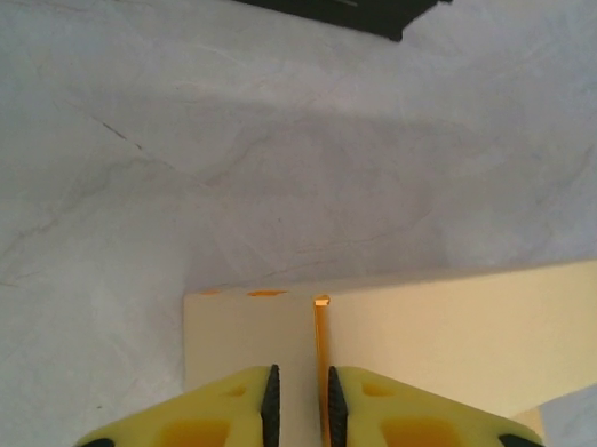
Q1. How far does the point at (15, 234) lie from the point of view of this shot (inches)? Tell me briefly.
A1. From the viewpoint of this photo, the point at (15, 234) is 6.2 in away.

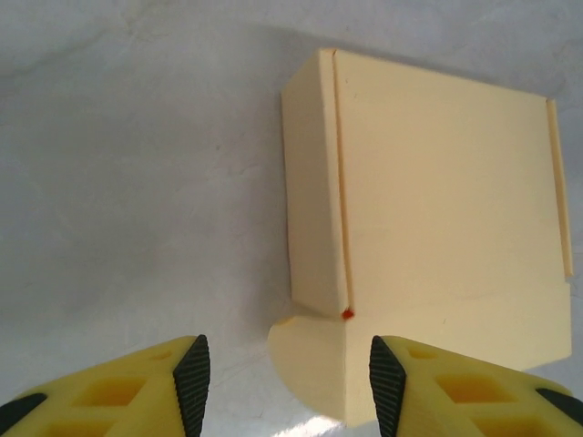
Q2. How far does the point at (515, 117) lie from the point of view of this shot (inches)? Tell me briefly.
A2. From the viewpoint of this photo, the point at (515, 117) is 7.3 in away.

